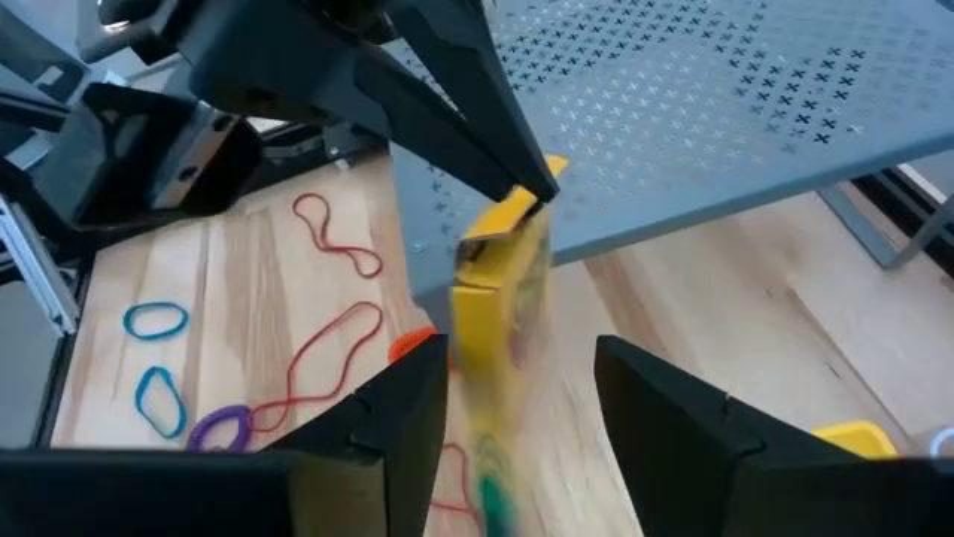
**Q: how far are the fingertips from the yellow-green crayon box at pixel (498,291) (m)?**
0.022 m

